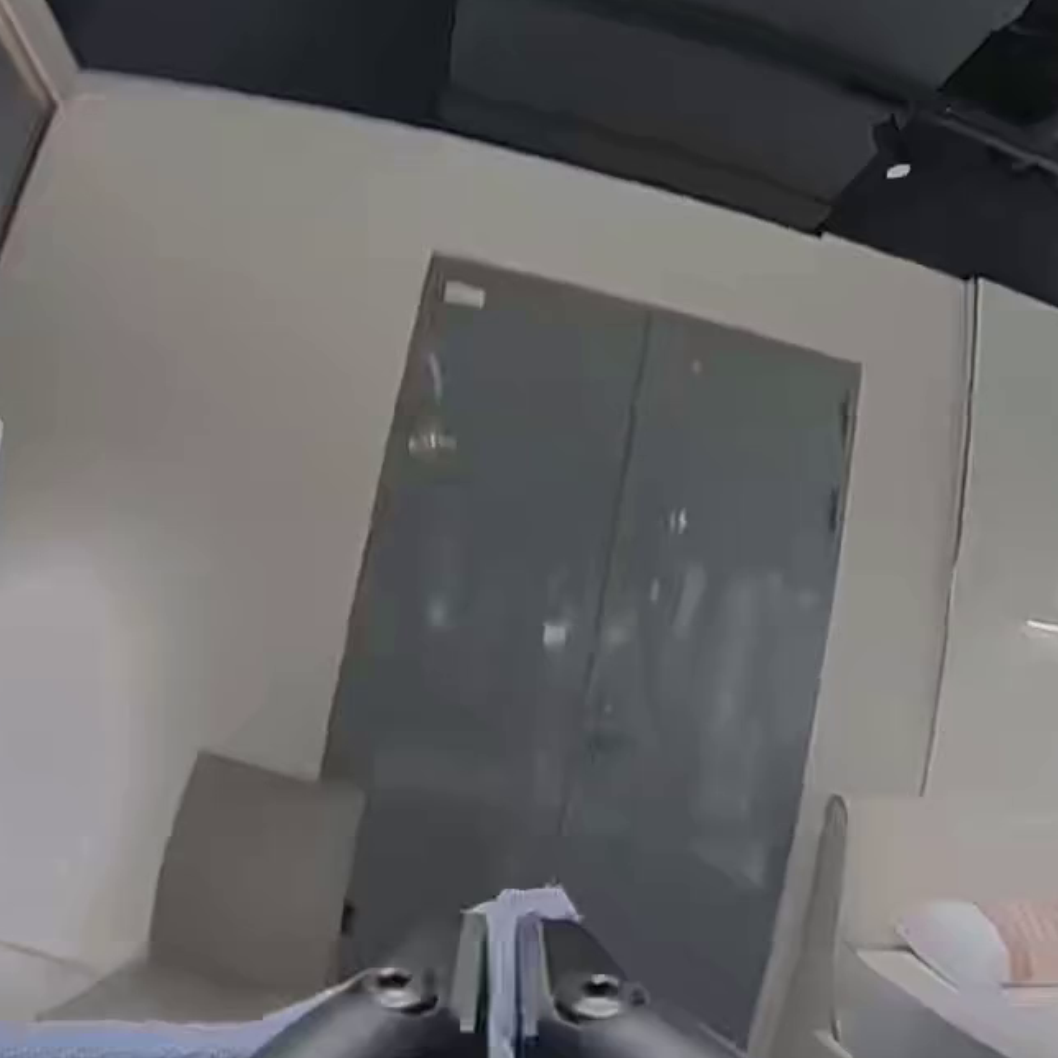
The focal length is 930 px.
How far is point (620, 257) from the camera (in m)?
2.929
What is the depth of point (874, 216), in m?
3.116
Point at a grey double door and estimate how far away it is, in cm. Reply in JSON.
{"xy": [584, 620], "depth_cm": 275.7}
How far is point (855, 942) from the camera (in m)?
2.463
